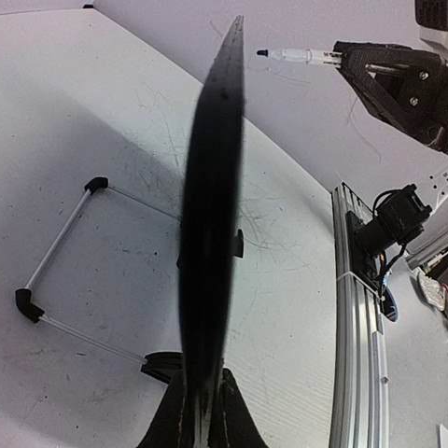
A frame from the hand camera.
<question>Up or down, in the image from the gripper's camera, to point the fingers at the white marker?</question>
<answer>Up</answer>
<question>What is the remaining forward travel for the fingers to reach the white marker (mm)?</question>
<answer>144 mm</answer>
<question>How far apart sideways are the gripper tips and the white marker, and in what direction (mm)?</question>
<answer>Right by 54 mm</answer>
